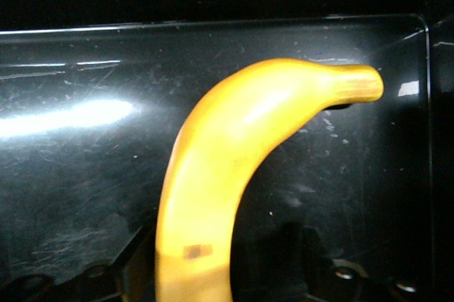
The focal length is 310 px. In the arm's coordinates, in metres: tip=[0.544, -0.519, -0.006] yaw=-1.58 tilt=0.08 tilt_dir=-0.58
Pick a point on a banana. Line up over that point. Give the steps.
Banana: at (251, 112)
Going straight down, the gripper lands at: (228, 248)
Gap right in the image ≈ 0.011 m
Gap up in the image ≈ 0.071 m
Image right, in the arm's axes = (cos(yaw), sin(yaw)) = (cos(-1.58), sin(-1.58)) = (-0.009, -1.000)
Image up, in the arm's axes = (-sin(yaw), cos(yaw)) = (1.000, -0.009)
Move = gap right * image right + gap up * image up = 0.011 * (-0.009, -1.000) + 0.071 * (1.000, -0.009) = (0.071, -0.012) m
Target = tip + move = (0.544, -0.519) + (0.071, -0.012) = (0.615, -0.531) m
Length of the move = sqrt(0.071^2 + (-0.012)^2) = 0.072 m
Lined up before moving (within 0.02 m)? 0.072 >= 0.02, so no
